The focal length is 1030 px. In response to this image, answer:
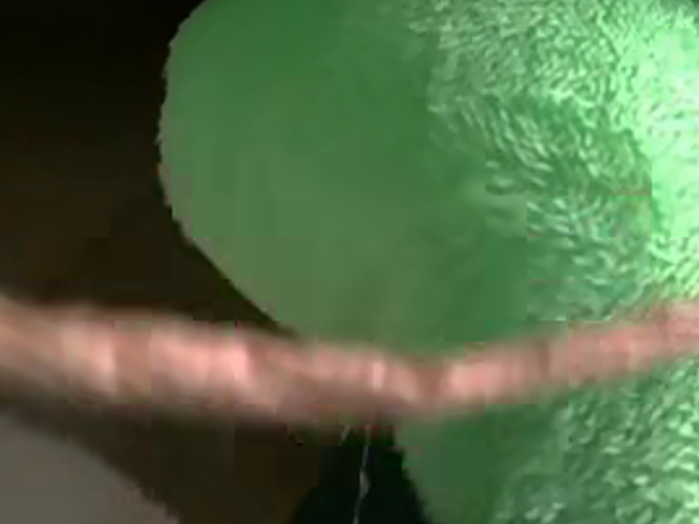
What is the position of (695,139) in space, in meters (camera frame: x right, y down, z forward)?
(0.022, -0.008, 0.064)

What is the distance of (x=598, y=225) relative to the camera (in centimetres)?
6.2

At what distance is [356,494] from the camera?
6.7cm

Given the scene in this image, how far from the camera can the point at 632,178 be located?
6.3 cm

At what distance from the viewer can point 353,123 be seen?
0.071 m

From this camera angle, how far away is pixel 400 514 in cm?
6.5

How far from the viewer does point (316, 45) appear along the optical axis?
7.4cm

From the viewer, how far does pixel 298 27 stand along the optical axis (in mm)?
76

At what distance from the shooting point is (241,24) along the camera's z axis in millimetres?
81

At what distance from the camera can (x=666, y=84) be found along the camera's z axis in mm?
66

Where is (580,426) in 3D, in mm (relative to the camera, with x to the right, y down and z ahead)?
(14, 10, 61)

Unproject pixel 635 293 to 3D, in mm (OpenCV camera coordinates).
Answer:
(17, 2, 61)

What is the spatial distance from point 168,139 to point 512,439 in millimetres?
42
